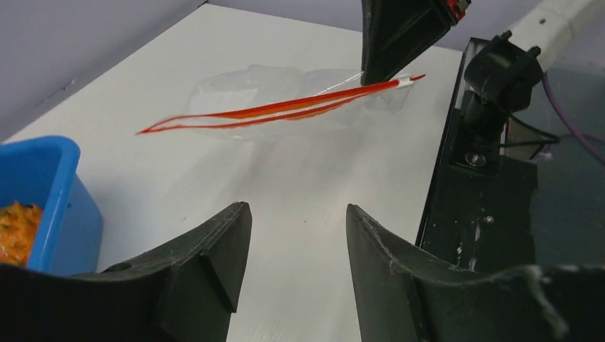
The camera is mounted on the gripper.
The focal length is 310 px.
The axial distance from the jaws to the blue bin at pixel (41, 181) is 5.9 in.
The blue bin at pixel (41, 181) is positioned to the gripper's left.
